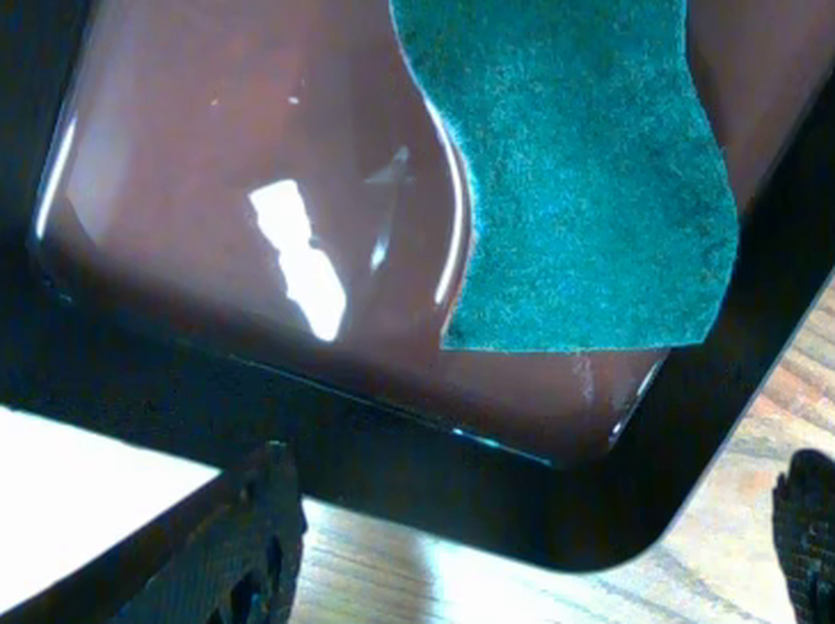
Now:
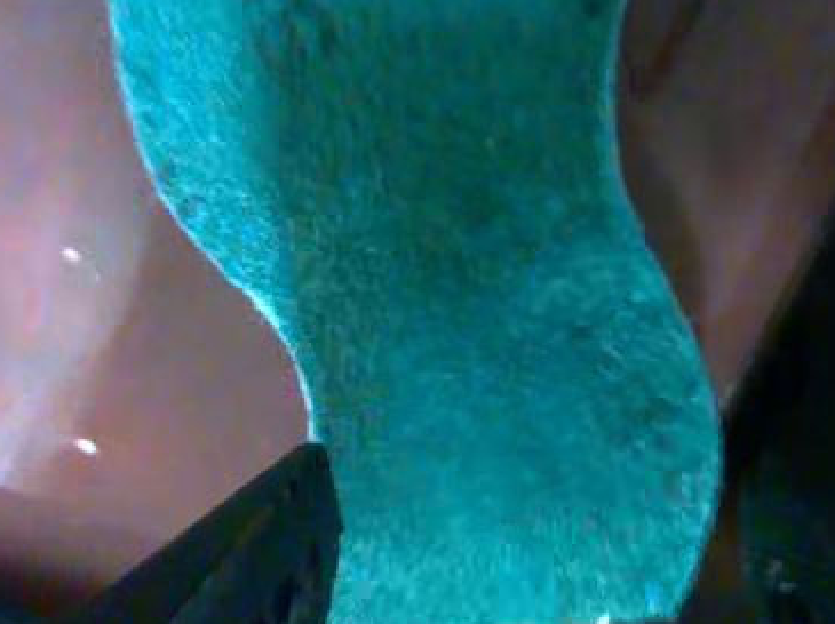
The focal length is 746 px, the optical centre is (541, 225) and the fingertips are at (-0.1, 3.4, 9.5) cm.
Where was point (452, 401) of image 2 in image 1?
[578, 191]
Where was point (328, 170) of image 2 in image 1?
[517, 37]
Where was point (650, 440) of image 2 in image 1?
[695, 227]
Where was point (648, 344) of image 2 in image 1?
[697, 164]
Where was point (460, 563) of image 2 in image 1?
[573, 301]
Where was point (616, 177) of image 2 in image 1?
[683, 53]
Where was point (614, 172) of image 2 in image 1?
[682, 50]
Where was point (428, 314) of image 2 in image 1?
[569, 132]
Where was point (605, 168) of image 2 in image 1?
[679, 47]
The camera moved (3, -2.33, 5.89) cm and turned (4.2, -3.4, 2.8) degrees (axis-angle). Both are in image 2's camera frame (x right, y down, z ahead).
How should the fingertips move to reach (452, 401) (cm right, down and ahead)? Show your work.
In image 1: (578, 191)
Lens distortion: small
With the camera's turn undone = (578, 191) rotated by (-4.2, 3.4, -2.8) degrees = (622, 243)
Parallax in x = 622 − 452 = 170 px
Pixels from centre = 622 − 541 = 81 px
Depth = (focal length × move right − pixels from centre × move ahead) ÷ parallax = (746 × 3 − 81 × 5.89) ÷ 170 = (2238 − 477.09) ÷ 170 = 1760.91 ÷ 170 = 10.4 cm
Right of the camera = (x − centre x) × depth ÷ focal length = (452 − 541) × 10.4 ÷ 746 = -1.2 cm
Down from the camera = (y − centre y) × depth ÷ focal length = (401 − 225) × 10.4 ÷ 746 = 2.5 cm
From the fingertips = (right, down, depth) − fingertips = (-1.2, 2.5, 10.4) − (-0.1, 3.4, 9.5) = (-1.1, -0.9, 0.9) cm
Would the fingertips close on that exact spot? maybe
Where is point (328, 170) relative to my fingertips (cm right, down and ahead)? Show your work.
In image 1: (517, 37)
Lens distortion: small
With the camera's turn undone = (517, 37) rotated by (-4.2, 3.4, -2.8) degrees = (554, 95)
Parallax in x = 554 − 328 = 226 px
Pixels from centre = 554 − 541 = 13 px
Depth = (focal length × move right − pixels from centre × move ahead) ÷ parallax = (746 × 3 − 13 × 5.89) ÷ 226 = (2238 − 76.57) ÷ 226 = 2161.43 ÷ 226 = 9.6 cm
Right of the camera = (x − centre x) × depth ÷ focal length = (328 − 541) × 9.6 ÷ 746 = -2.7 cm
Down from the camera = (y − centre y) × depth ÷ focal length = (170 − 225) × 9.6 ÷ 746 = -0.7 cm
From the fingertips = (right, down, depth) − fingertips = (-2.7, -0.7, 9.6) − (-0.1, 3.4, 9.5) = (-2.6, -4.1, 0.1) cm
Would the fingertips close on that exact spot? no
